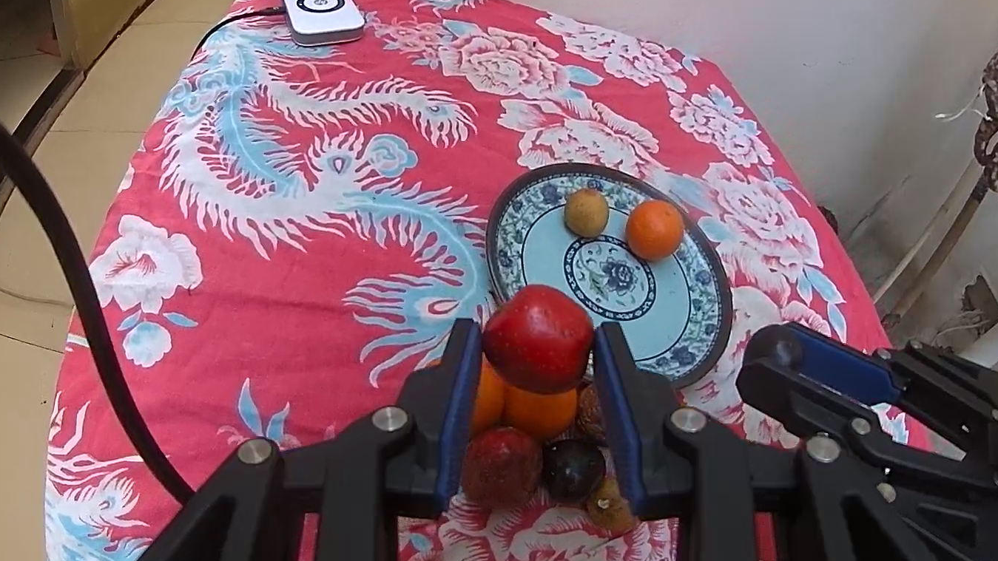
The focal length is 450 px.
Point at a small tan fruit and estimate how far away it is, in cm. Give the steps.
Pixel: (587, 210)
Opposite edges: (584, 236), (589, 188)
Span in pixels = sqrt((589 - 584)^2 + (236 - 188)^2) = 48 px
Physical span: about 2.7 cm
Distance from the camera = focal length * physical span / span in pixels = 450 * 2.7 / 48 = 25.3 cm
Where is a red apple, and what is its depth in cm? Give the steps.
Pixel: (537, 340)
Opposite edges: (492, 316), (587, 363)
Span in pixels = sqrt((587 - 492)^2 + (363 - 316)^2) = 106 px
Physical span: about 2.8 cm
Distance from the camera = focal length * physical span / span in pixels = 450 * 2.8 / 106 = 11.9 cm
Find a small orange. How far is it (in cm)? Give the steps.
Pixel: (656, 223)
Opposite edges: (655, 199), (655, 260)
Span in pixels = 260 - 199 = 61 px
Physical span: about 3.5 cm
Distance from the camera = focal length * physical span / span in pixels = 450 * 3.5 / 61 = 25.8 cm
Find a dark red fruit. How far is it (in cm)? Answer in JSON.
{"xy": [500, 470], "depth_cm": 14.0}
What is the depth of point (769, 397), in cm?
13.0
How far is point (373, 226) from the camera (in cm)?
22.3
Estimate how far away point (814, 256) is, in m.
0.340
